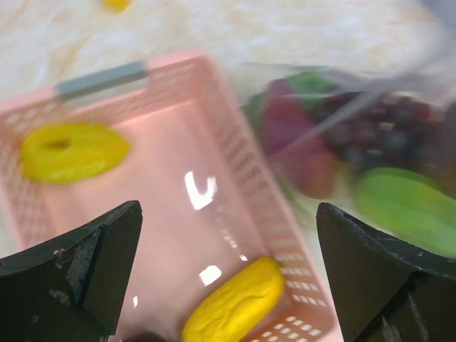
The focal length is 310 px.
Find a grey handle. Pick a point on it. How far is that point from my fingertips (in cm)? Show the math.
Where the fingertips would meet: at (226, 211), depth ≈ 14.9 cm
Grey handle: at (101, 78), depth ≈ 27.0 cm
Forward = object depth - fingertip depth = 27.0 - 14.9 = 12.1 cm
Right of the fingertips ≈ -11.0 cm
Down from the fingertips ≈ -10.1 cm
Straight-line distance = √(forward² + right² + down²) = √(12.1² + (-11.0)² + (-10.1)²) = 19.2 cm
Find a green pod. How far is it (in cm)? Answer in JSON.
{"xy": [422, 214], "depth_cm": 21.3}
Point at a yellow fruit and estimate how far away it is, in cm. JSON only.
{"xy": [236, 299], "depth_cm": 28.6}
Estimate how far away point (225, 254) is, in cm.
33.4
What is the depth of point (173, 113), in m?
0.364
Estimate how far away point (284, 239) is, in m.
0.299
